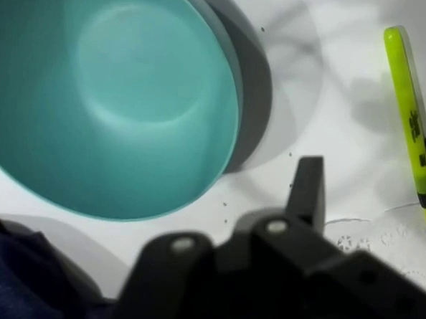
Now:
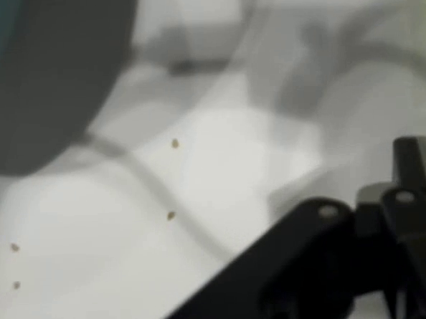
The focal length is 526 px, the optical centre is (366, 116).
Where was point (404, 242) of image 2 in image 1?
on the gripper
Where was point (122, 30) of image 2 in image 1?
[260, 108]
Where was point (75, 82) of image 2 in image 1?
[242, 130]
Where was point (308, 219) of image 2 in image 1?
on the gripper
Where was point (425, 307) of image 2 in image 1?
on the gripper
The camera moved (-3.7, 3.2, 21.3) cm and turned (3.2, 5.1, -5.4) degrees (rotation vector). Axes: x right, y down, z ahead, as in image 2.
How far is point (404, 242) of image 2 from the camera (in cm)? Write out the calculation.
In image 1: it moves with the camera, so can't triangulate
Estimated depth ≈ 10.2 cm
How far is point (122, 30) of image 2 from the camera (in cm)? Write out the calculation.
In image 1: (260, 108)
Lens distortion: small
Without the rotation = (260, 108) rotated by (-3.2, -5.1, 5.4) degrees = (210, 125)
Disparity in y = 125 - 30 = 95 px
Pixels from centre = 125 - 116 = 9 px
Depth = (focal length × move down - pixels from centre × move ahead) / disparity = (526 × 3.2 - 9 × 21.3) / 95 = (1683.2 - 191.7) / 95 = 1491.5 / 95 = 15.7 cm
